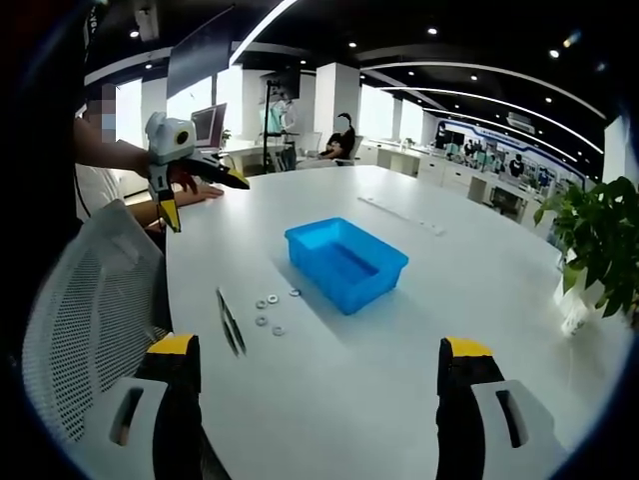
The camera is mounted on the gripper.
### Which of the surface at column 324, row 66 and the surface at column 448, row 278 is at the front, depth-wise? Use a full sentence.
Between the surface at column 324, row 66 and the surface at column 448, row 278, the one more in the foreground is the surface at column 448, row 278.

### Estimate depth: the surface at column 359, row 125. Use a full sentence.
The camera's distance to the surface at column 359, row 125 comes out to 4.29 m.

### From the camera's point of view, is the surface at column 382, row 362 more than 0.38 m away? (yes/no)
no

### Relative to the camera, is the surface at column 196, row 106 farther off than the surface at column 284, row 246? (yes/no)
yes

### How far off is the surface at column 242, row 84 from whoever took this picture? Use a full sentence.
Along the camera's viewing axis, the surface at column 242, row 84 is 3.08 m out.

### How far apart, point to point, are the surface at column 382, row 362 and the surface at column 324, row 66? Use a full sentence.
The surface at column 382, row 362 and the surface at column 324, row 66 sit about 4.93 m from each other.

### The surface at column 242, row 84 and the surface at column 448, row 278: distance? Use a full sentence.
Measured point to point, the surface at column 242, row 84 and the surface at column 448, row 278 are 4.62 m apart.

